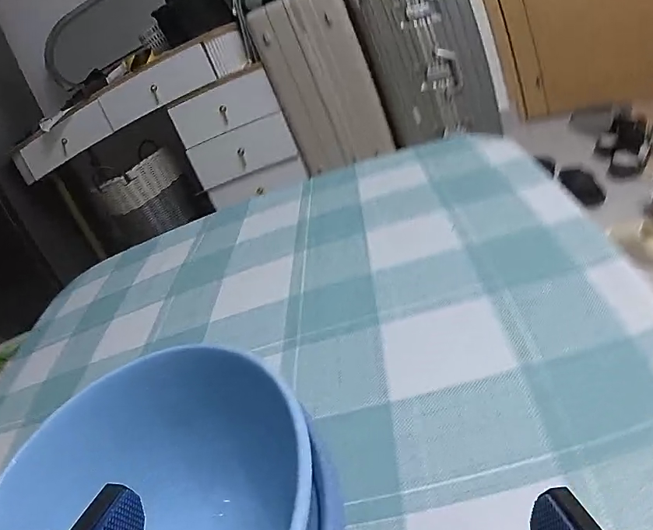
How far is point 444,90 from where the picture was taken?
139.8cm

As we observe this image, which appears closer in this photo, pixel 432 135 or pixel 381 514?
pixel 381 514

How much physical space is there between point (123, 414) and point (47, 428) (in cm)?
4.0

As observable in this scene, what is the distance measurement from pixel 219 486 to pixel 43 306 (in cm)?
197.4

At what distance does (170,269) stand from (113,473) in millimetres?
395

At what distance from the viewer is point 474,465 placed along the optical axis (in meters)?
0.209

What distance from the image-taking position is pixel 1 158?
155.6 cm

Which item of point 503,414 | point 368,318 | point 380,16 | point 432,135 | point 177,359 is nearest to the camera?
point 177,359

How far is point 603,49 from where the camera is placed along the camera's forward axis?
67.48 inches

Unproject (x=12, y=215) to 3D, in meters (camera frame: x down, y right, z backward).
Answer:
(-0.255, -1.224, -1.587)

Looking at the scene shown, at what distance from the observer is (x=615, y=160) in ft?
4.204

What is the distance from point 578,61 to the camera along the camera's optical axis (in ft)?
5.761

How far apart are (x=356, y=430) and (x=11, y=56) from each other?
2303 millimetres

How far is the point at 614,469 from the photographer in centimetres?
17.7

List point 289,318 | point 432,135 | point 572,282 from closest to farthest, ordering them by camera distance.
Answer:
point 572,282, point 289,318, point 432,135

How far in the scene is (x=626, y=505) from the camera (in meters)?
0.159

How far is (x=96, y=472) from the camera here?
0.191 m

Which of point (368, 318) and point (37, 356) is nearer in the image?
point (368, 318)

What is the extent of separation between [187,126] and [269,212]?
1.062m

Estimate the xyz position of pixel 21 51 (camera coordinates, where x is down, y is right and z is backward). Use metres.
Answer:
(-1.051, -1.357, -1.700)

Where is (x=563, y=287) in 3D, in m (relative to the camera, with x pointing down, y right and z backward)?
(0.010, 0.160, -0.296)

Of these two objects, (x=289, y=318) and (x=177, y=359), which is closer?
(x=177, y=359)

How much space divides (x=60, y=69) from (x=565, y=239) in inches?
82.61
